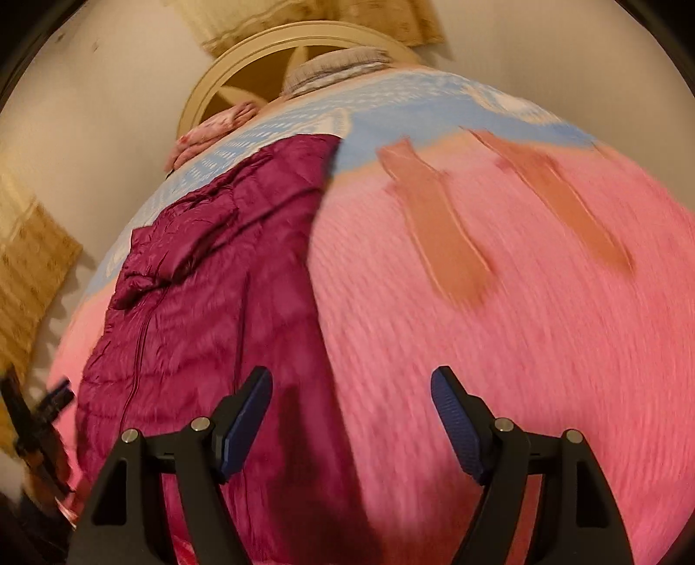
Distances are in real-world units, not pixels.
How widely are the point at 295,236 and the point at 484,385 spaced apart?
18.5 cm

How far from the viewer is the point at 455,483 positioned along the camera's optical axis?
0.307 ft

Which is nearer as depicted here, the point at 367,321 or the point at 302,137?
the point at 367,321

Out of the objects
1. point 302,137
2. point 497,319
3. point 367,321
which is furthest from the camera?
point 302,137

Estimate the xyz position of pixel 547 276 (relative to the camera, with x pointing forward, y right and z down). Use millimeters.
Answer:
(133, 123, -14)

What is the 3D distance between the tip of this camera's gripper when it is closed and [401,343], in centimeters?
3.3

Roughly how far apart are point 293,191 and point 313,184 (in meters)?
0.024

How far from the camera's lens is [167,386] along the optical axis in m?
0.175

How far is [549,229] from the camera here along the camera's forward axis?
0.492 feet

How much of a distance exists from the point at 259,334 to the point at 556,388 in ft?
0.604

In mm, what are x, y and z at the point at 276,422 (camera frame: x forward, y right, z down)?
(136, -42, 70)

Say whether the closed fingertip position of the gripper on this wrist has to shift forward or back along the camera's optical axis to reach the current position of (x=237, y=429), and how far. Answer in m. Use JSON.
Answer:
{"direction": "back", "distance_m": 0.059}

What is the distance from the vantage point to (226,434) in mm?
65

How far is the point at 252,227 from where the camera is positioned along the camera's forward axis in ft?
0.869

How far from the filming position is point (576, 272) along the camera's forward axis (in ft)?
0.414

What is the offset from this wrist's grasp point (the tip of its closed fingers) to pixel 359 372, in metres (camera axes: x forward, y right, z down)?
(0.015, 0.004, 0.004)

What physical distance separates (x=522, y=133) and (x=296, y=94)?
4.393 feet

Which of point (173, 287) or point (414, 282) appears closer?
point (414, 282)

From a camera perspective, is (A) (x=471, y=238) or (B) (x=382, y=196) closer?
(A) (x=471, y=238)

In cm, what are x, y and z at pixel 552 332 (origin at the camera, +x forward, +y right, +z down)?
(11.5, 11.0, 1.8)

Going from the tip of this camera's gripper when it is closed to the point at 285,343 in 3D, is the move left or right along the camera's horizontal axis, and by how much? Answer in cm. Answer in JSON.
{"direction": "left", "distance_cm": 4.3}

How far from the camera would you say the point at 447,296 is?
0.150 meters

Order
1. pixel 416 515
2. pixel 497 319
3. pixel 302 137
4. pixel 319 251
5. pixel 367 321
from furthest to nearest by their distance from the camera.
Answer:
pixel 302 137, pixel 319 251, pixel 367 321, pixel 497 319, pixel 416 515

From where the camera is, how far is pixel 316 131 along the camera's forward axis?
46.3 cm

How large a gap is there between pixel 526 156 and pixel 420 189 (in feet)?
0.433

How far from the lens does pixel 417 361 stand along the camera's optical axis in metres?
0.135

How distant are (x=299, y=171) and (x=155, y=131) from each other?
2185 millimetres
